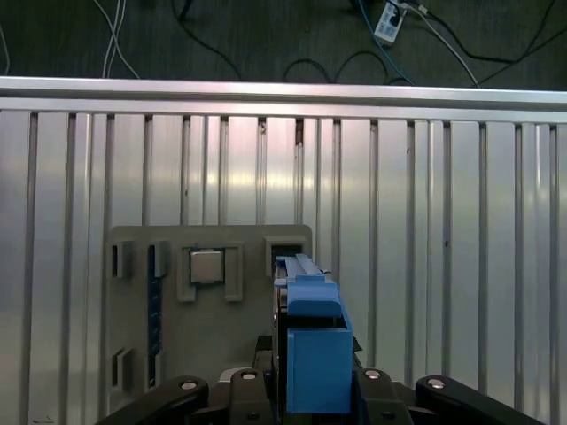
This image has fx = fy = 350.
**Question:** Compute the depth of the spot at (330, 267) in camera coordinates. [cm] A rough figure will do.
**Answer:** Close to 37 cm.

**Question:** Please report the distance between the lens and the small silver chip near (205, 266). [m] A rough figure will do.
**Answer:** I'd estimate 0.35 m.

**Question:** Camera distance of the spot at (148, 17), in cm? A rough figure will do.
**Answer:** The camera is 121 cm from the spot at (148, 17).

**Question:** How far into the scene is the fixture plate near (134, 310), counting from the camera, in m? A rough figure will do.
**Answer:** Estimated at 0.35 m.

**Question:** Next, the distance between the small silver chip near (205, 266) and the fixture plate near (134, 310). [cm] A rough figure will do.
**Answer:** That's roughly 9 cm.

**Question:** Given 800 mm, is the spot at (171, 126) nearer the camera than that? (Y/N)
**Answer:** Y

